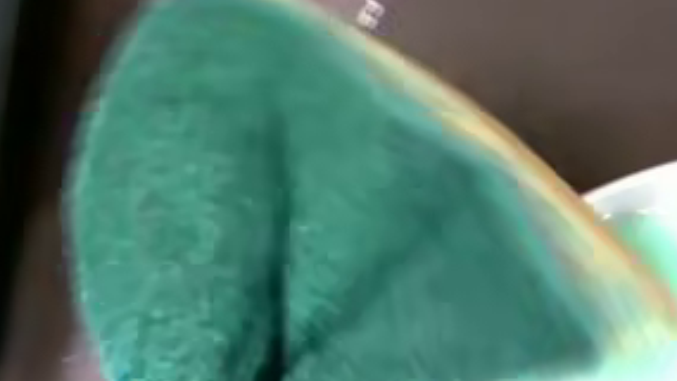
Point [635, 360] — depth?
(1) 8 inches
(2) 4 inches
(3) 13 inches
1
Can you measure point [635, 360] to point [72, 353]?
(1) 10 inches
(2) 6 inches
2
How far is point [642, 148] located from point [70, 63]?
(1) 11 inches
(2) 40 inches
(3) 5 inches
(4) 21 inches
3
Give the depth of point [642, 148] relative to the camera.
(1) 7 inches
(2) 5 inches
1
